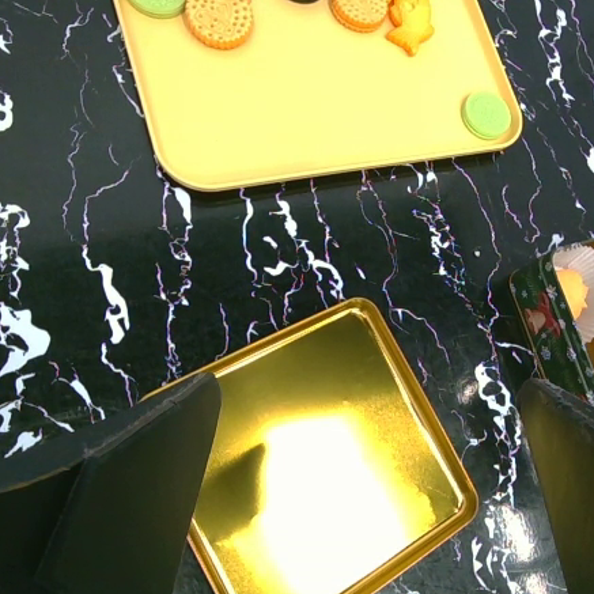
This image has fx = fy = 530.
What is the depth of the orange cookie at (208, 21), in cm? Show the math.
Actual size ≈ 4.8 cm
Edges: (185, 21), (252, 21)
Size in the image = 252 − 185 = 67 px
Distance from the camera = focal length × actual size / size in the image = 530 × 4.8 / 67 = 38.0 cm
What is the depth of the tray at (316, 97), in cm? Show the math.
Actual size ≈ 30.7 cm
Edges: (139, 91), (511, 91)
Size in the image = 511 − 139 = 372 px
Distance from the camera = focal length × actual size / size in the image = 530 × 30.7 / 372 = 43.7 cm
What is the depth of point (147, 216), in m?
0.354
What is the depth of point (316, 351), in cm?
36.6
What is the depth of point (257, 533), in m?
0.328
